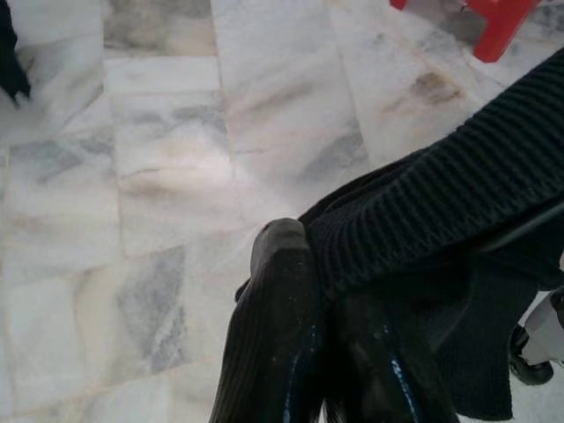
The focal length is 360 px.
How far does the point at <277, 84> lie from the point of view of this shot, in meters? 0.887 m
At what distance from the camera does the point at <28, 122> appear, in meters? 0.870 m
What's the distance between the point at <277, 84> and the point at <261, 155>, in meters? 0.199 m
Relative to the camera, is the point at <61, 395> nearer than the point at <291, 105>? Yes
Tell which is farther away: the point at <389, 207> or the point at <261, 155>. The point at <261, 155>
